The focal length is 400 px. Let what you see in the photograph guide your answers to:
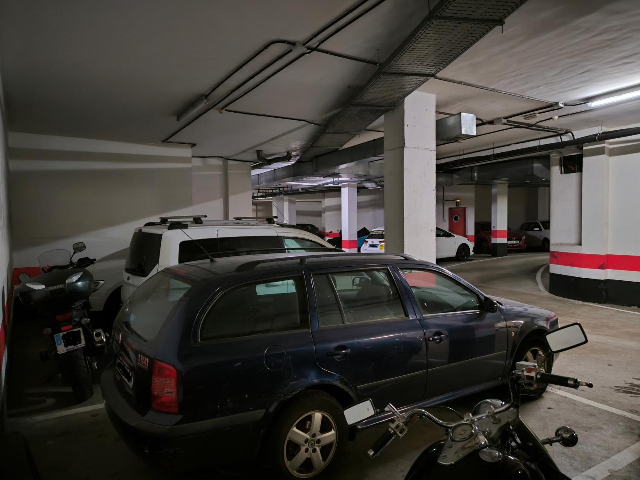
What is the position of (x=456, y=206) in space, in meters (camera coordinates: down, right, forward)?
(-1.57, 6.42, 18.95)

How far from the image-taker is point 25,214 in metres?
8.16

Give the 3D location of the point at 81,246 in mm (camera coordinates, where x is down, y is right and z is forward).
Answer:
(93, -3244, 5473)

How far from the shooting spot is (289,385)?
7.86 feet

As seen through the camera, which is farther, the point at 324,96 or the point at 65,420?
the point at 324,96

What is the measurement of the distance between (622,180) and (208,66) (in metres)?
7.88

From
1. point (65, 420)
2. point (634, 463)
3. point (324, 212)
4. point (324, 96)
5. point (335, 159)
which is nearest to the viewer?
point (634, 463)

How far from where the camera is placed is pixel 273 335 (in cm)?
248

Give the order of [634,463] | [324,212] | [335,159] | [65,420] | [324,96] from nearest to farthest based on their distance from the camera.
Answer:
[634,463]
[65,420]
[324,96]
[335,159]
[324,212]

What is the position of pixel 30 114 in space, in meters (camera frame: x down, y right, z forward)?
(-2.11, -4.85, 6.74)

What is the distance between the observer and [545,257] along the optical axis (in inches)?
628

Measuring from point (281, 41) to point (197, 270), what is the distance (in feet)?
9.03

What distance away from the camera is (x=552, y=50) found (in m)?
4.72

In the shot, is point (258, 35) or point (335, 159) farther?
point (335, 159)

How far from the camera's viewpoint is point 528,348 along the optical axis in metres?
3.69

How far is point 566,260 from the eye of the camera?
344 inches

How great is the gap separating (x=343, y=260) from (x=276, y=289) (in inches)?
24.3

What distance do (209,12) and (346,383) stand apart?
333 centimetres

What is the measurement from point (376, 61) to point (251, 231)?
256cm

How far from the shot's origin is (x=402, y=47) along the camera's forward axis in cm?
412

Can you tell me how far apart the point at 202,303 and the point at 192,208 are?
8.46 meters

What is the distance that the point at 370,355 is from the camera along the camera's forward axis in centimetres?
271

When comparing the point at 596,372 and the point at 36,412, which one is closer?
the point at 36,412
